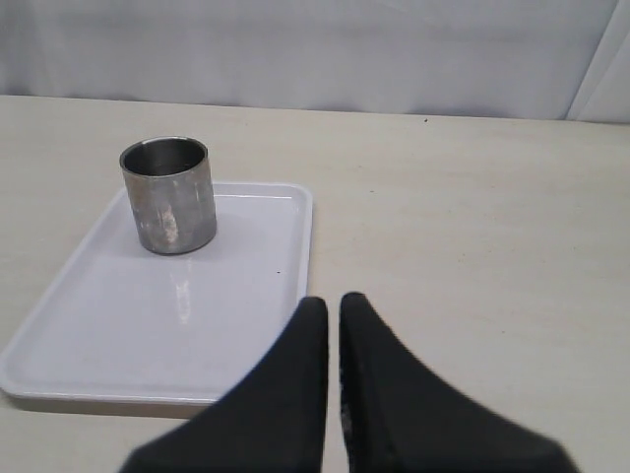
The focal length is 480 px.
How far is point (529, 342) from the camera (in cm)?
36.3
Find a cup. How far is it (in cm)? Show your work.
Pixel: (184, 204)
Edge pixels: (160, 137), (177, 253)
Apparent size = sqrt((177 - 160)^2 + (253 - 137)^2) = 117 px
Physical size: about 10.6 cm
Distance from the camera = focal length * physical size / apparent size = 480 * 10.6 / 117 = 43.5 cm
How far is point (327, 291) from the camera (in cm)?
39.9
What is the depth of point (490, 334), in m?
0.367
